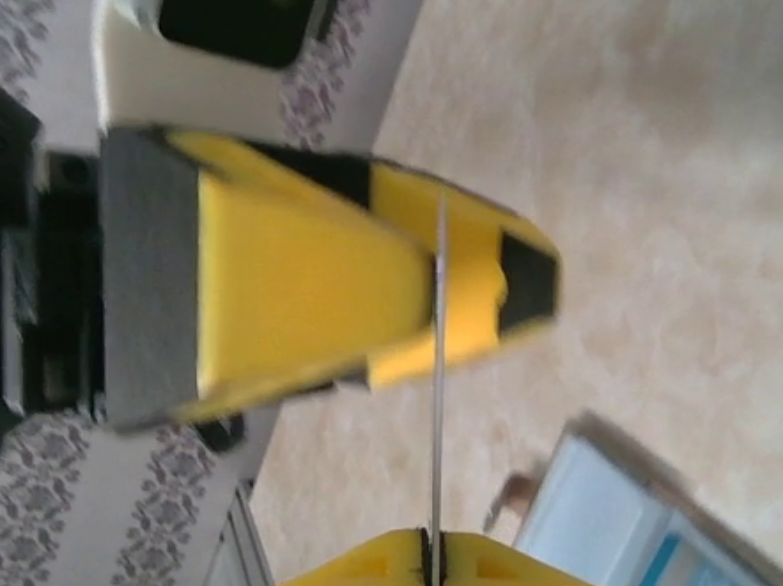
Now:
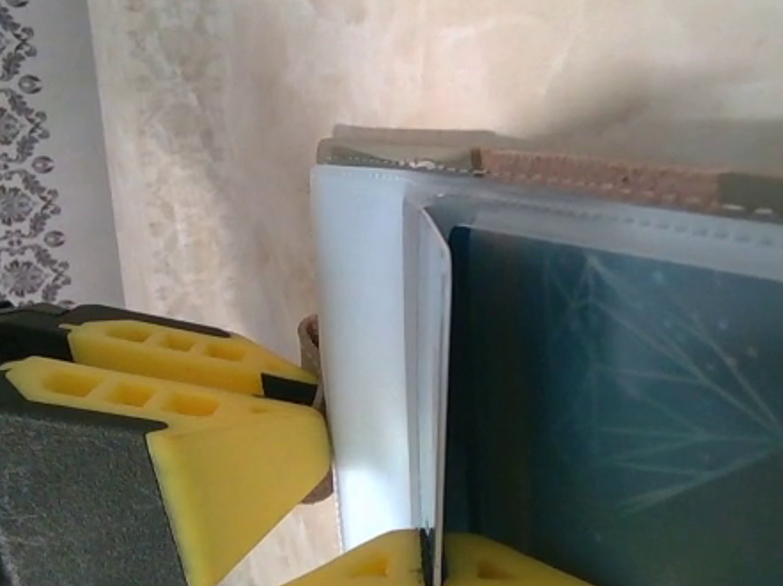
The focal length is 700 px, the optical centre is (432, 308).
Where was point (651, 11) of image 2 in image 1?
[728, 435]
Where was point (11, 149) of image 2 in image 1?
hidden
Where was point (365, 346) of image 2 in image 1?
[578, 499]
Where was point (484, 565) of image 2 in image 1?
on the gripper
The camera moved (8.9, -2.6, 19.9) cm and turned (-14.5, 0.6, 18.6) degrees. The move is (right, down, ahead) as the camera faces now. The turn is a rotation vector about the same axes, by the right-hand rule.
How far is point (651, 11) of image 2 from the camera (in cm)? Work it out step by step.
In image 1: (728, 435)
Lens distortion: small
With the camera's turn undone = (728, 435) rotated by (14.5, -0.6, -18.6) degrees = (717, 160)
Shift in y = 160 - 11 = 149 px
Pixels from centre = 160 - 308 = -148 px
Depth = (focal length · move down - pixels from centre · move ahead) / shift = (700 · (-2.6) - (-148) · 19.9) / 149 = (-1820 - (-2945.2)) / 149 = 1125.2 / 149 = 7.6 cm
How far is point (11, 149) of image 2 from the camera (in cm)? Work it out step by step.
In image 1: hidden, so can't triangulate
Depth by eye ≈ 51.6 cm
